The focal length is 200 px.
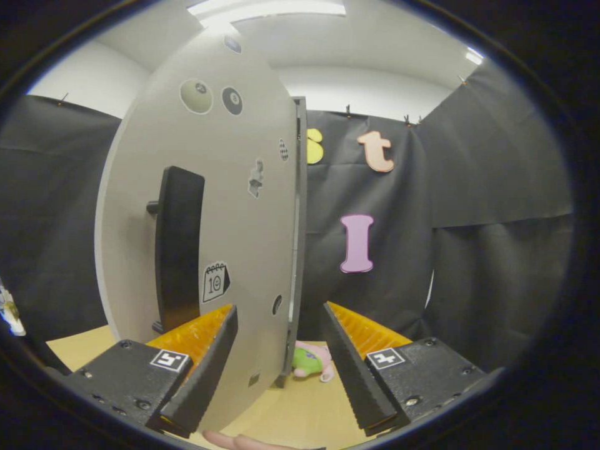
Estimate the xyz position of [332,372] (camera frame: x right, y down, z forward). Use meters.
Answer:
(0.141, 0.594, 0.513)

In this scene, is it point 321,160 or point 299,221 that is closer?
point 299,221

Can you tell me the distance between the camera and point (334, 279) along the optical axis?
0.922 m

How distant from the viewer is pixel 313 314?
90.9 centimetres

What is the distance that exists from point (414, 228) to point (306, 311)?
0.716 metres

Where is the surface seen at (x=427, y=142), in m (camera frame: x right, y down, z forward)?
(0.716, -0.509, 0.838)

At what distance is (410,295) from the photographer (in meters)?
0.864

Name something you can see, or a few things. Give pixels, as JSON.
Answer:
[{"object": "sticker-covered white cabinet door", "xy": [217, 213]}, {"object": "pale wooden floor", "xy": [299, 409]}]

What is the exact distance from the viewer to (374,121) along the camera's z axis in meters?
0.951

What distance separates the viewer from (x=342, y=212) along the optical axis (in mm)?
944

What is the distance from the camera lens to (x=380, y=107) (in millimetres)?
979

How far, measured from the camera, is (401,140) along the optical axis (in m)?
0.924

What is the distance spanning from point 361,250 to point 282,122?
0.744 meters

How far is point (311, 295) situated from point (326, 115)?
1099 mm

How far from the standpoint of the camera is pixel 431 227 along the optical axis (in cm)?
87.4

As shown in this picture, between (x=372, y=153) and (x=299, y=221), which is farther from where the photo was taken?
(x=372, y=153)

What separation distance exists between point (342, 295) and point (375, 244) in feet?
1.060
